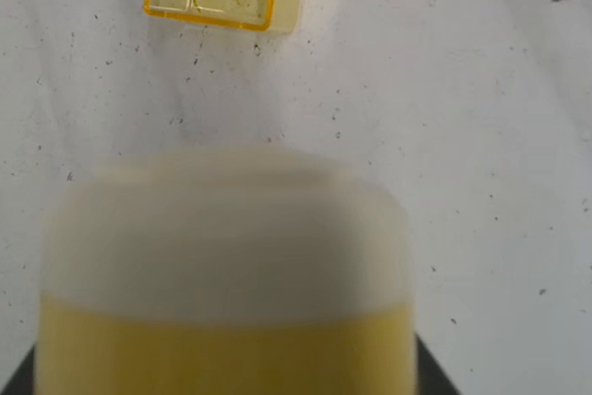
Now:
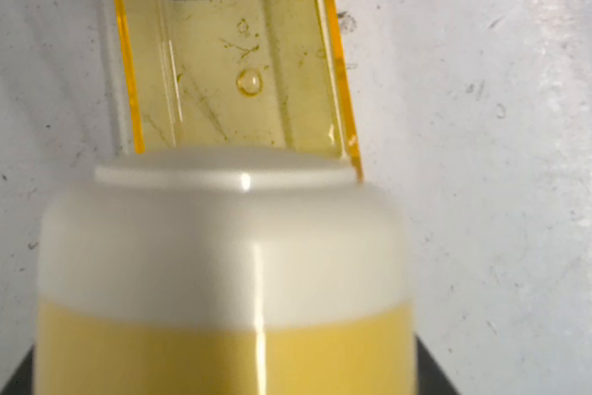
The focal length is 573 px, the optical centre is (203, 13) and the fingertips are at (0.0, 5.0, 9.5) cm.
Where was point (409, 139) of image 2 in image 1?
[362, 15]
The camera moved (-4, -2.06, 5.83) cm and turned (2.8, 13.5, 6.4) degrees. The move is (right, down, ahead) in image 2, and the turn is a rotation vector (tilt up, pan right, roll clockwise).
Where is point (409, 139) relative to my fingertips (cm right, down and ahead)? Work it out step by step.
In image 1: (362, 15)
Lens distortion: small
Corrected for the turn = (362, 15) rotated by (-2.8, -13.5, -6.4) degrees = (224, 33)
Shift in x = 224 - 409 = -185 px
Pixels from centre = 224 - 203 = 21 px
Depth = (focal length · move right - pixels from centre · move ahead) / shift = (573 · (-4) - 21 · 5.83) / (-185) = (-2292 - 122.43) / (-185) = -2414.43 / (-185) = 13.1 cm
Right of the camera ≈ 4.6 cm
Down from the camera ≈ 2.7 cm
Offset = (right, down, depth) - fingertips = (4.6, 2.7, 13.1) - (0.0, 5.0, 9.5) = (4.6, -2.3, 3.6) cm
Between the fingers? no
